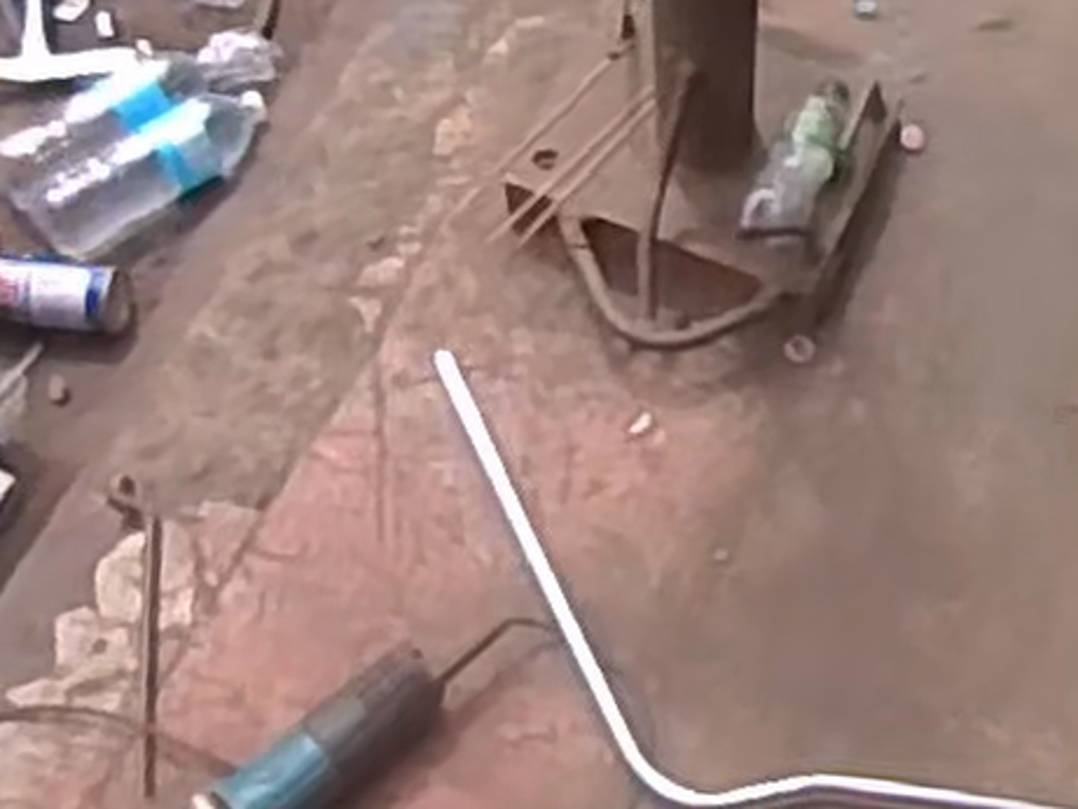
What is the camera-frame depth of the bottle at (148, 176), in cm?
180.4
